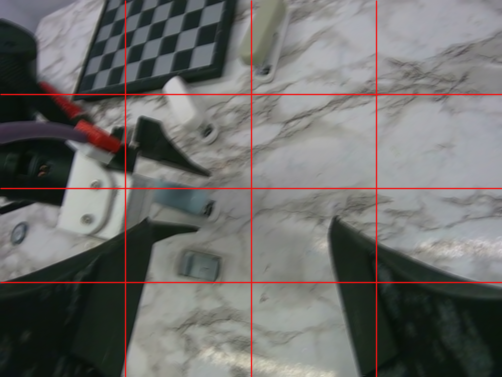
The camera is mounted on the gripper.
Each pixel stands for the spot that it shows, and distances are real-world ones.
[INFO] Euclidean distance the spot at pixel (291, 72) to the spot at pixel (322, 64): 1.5 inches
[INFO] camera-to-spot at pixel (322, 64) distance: 14.1 inches
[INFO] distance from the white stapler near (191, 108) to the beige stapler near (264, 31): 4.8 inches
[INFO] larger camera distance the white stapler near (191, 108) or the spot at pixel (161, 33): The spot at pixel (161, 33)
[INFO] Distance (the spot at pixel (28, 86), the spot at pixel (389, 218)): 11.6 inches
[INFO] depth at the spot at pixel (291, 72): 14.7 inches
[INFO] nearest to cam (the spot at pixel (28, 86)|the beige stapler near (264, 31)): The spot at pixel (28, 86)
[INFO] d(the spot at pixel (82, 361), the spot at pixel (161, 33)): 19.8 inches
